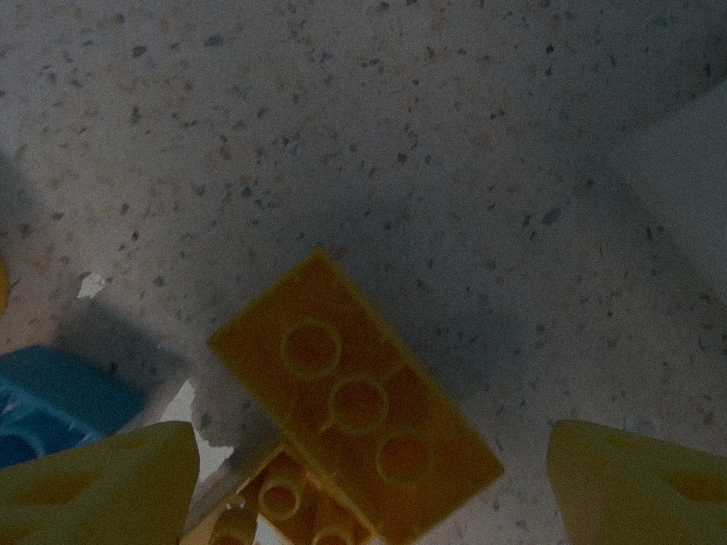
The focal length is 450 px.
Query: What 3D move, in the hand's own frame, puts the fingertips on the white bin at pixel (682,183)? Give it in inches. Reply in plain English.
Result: 2.2 inches right, 2.0 inches up and 0.5 inches forward to reach the white bin at pixel (682,183).
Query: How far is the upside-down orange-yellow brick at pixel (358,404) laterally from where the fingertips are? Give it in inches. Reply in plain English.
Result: Estimate: 0.1 inches left.
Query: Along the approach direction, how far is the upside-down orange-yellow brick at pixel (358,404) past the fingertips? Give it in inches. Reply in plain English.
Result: Around 0.3 inches forward.
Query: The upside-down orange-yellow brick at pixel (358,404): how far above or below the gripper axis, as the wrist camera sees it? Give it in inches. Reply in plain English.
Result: About 0.1 inches up.
